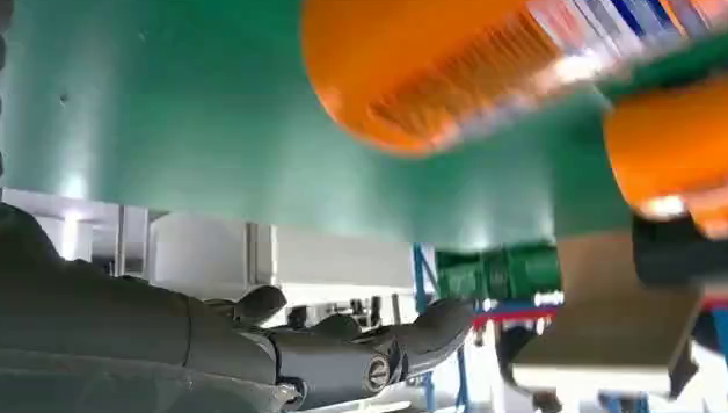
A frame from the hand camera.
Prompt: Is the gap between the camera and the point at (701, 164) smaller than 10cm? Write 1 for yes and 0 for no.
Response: 0

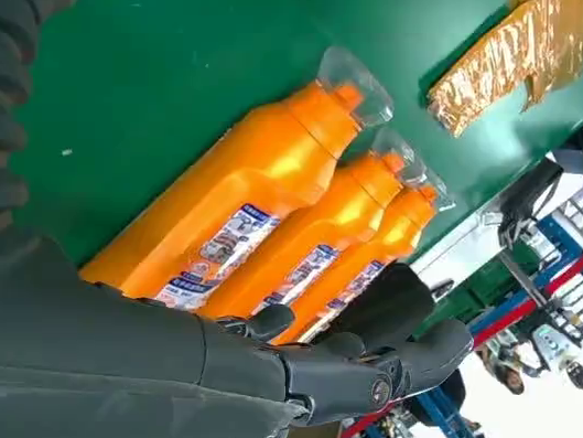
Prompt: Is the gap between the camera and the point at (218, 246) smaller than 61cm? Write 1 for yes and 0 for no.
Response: 1

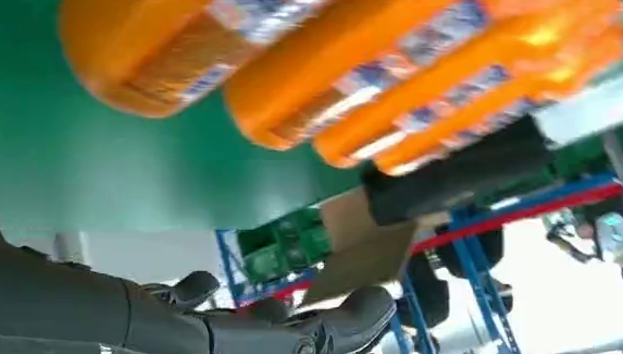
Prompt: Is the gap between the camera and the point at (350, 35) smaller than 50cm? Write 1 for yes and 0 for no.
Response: 1

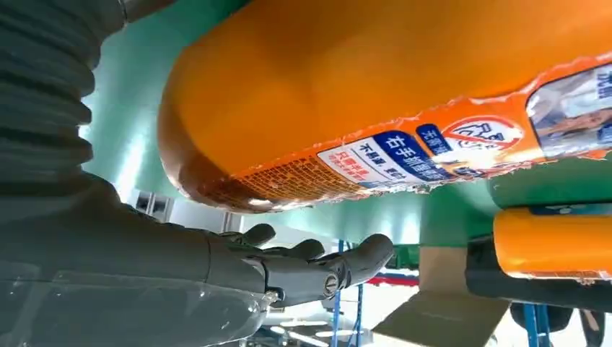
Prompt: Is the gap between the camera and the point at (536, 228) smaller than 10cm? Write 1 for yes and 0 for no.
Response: 0

